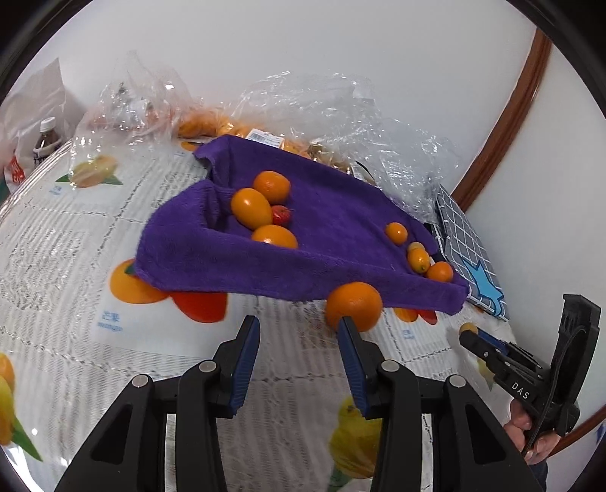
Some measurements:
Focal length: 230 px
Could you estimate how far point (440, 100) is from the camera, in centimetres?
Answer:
Approximately 41.0 centimetres.
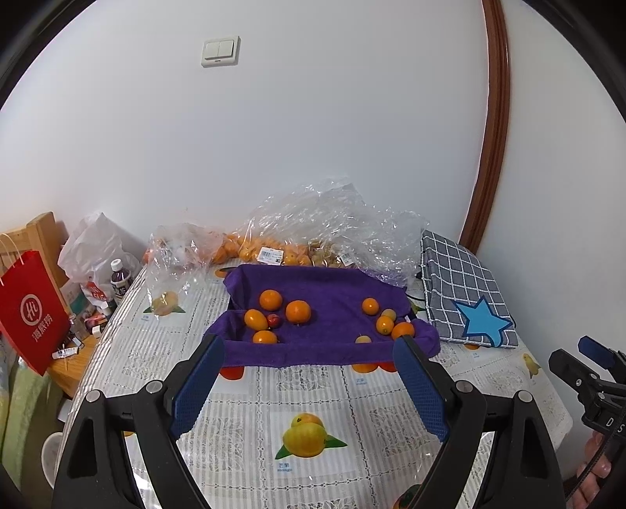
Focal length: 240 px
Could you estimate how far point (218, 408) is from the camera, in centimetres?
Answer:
Approximately 26.3 centimetres.
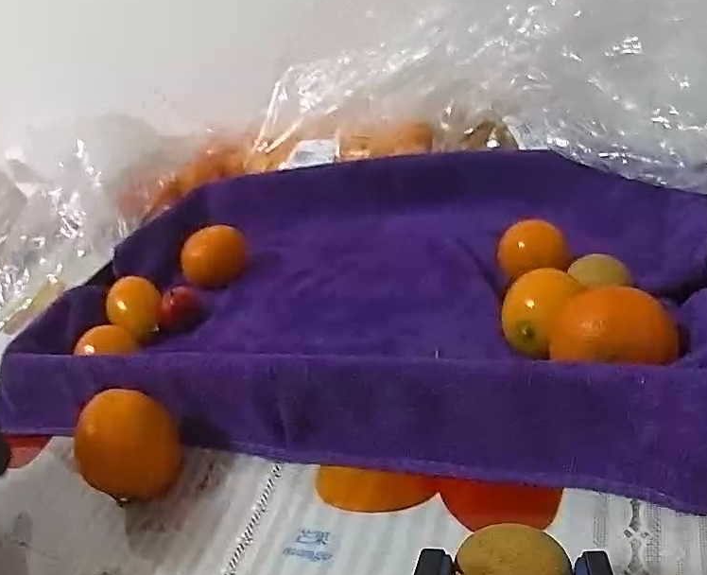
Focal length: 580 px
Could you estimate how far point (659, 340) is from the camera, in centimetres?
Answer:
Approximately 15.7 centimetres.
